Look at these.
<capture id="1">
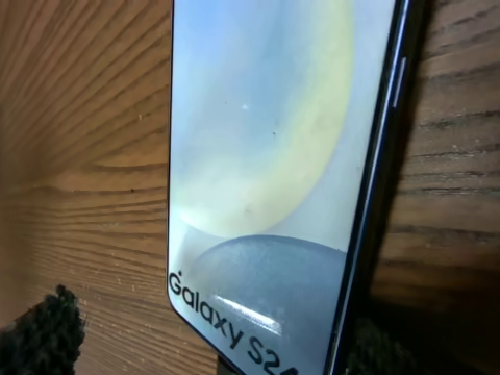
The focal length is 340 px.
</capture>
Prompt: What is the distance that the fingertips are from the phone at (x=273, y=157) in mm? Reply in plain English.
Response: That's about 45 millimeters.

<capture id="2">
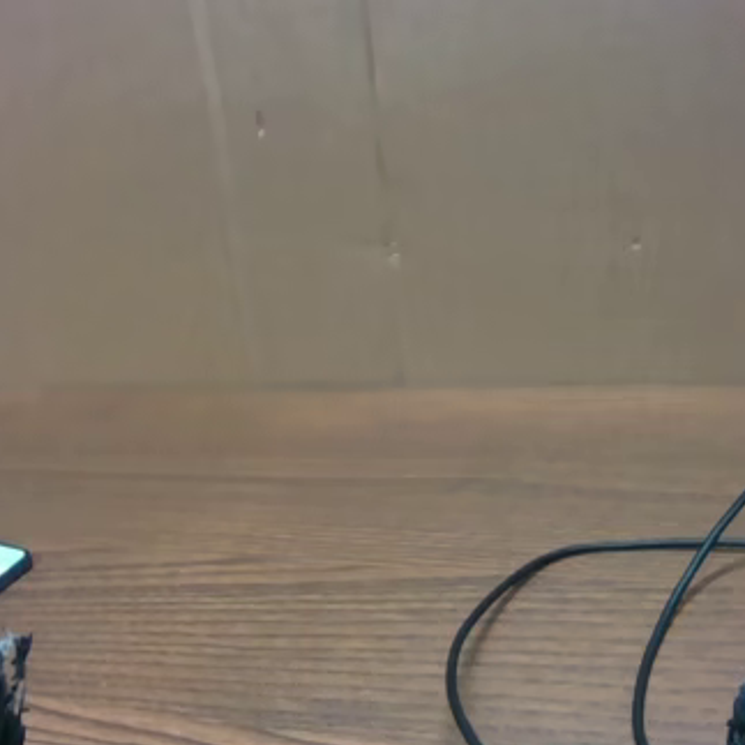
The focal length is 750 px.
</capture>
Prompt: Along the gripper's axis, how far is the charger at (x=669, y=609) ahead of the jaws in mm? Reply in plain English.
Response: Roughly 217 millimeters.

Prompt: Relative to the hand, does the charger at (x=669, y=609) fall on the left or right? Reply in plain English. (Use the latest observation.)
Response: My answer: right.

